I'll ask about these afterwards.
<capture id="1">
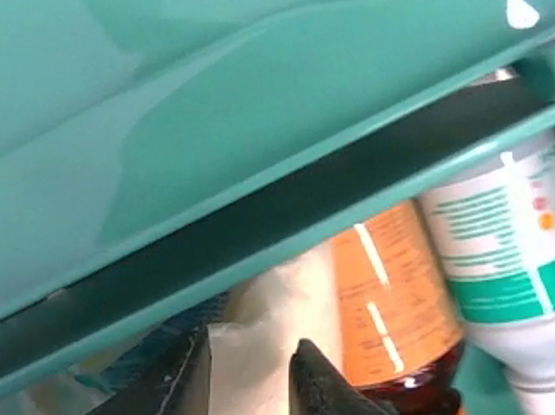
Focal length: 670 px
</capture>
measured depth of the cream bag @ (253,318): 15.9 centimeters
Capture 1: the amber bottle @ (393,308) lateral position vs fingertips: right 4.1 centimeters
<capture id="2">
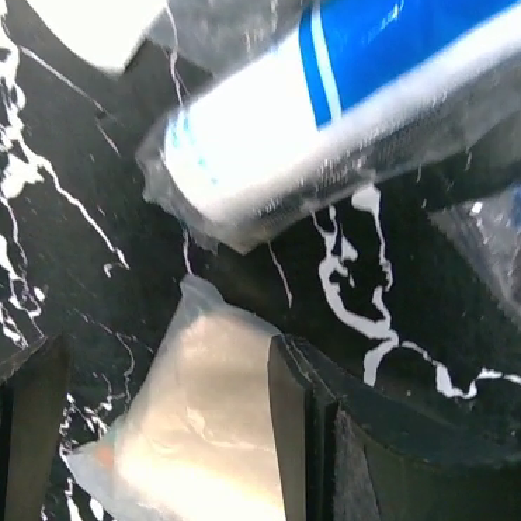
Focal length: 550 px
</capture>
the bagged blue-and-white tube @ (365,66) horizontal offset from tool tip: right 3.9 centimeters
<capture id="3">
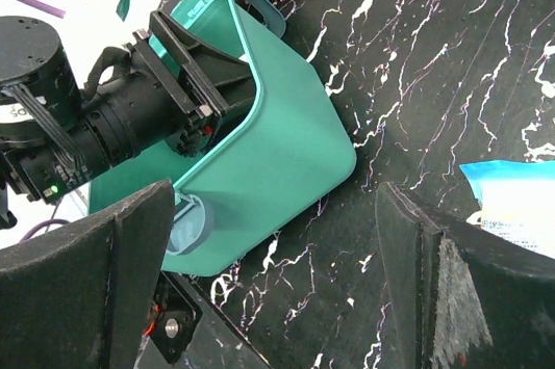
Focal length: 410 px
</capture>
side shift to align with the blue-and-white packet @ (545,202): right 16.2 centimeters
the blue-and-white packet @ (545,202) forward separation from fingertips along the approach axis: 4.5 centimeters
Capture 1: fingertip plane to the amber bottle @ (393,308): 3.3 centimeters
